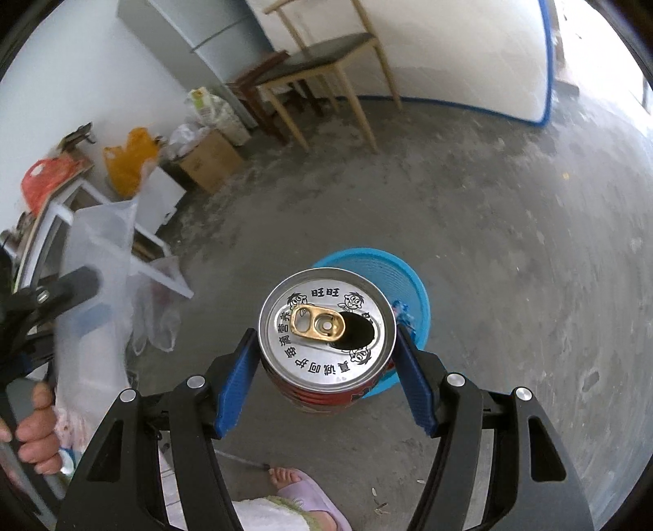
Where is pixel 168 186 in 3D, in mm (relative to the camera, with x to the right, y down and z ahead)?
(-974, -519, 1296)

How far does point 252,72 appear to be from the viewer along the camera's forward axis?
0.840 meters

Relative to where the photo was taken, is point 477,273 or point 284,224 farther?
point 284,224

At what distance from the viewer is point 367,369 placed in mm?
89

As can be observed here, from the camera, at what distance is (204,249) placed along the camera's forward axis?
1.065m

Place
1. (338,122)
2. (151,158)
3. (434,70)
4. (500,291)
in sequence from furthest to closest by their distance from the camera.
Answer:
(151,158) → (338,122) → (434,70) → (500,291)

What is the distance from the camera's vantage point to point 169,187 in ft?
4.275

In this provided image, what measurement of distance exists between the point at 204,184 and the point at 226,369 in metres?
1.387

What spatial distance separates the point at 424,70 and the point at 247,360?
3.805 feet

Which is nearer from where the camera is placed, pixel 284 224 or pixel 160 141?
pixel 284 224

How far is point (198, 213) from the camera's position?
1.271m

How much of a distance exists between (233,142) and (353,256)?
4.558ft

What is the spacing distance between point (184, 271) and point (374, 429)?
1.042 m

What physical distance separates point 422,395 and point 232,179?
1410 millimetres

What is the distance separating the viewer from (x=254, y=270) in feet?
2.789

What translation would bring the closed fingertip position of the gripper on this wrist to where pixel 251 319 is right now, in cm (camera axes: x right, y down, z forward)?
(-22.8, 11.8, 62.8)

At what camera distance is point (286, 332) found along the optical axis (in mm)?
99

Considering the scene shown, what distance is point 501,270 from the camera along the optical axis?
0.489m

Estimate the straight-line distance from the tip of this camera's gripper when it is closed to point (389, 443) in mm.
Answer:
475

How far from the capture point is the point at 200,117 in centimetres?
125.4

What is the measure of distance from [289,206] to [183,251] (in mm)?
654

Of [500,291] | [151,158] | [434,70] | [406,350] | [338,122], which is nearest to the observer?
[406,350]

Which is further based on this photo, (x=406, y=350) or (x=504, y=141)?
(x=504, y=141)

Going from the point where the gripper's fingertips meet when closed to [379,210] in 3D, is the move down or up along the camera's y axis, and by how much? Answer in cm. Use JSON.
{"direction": "up", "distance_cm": 21.4}

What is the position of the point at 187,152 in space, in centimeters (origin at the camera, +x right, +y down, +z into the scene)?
(-72.6, -62.7, 109.1)

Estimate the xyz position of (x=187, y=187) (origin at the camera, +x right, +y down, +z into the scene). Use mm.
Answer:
(-915, -552, 1442)

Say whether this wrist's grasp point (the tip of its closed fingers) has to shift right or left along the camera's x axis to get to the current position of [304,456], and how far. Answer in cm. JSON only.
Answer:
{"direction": "left", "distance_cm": 4.8}
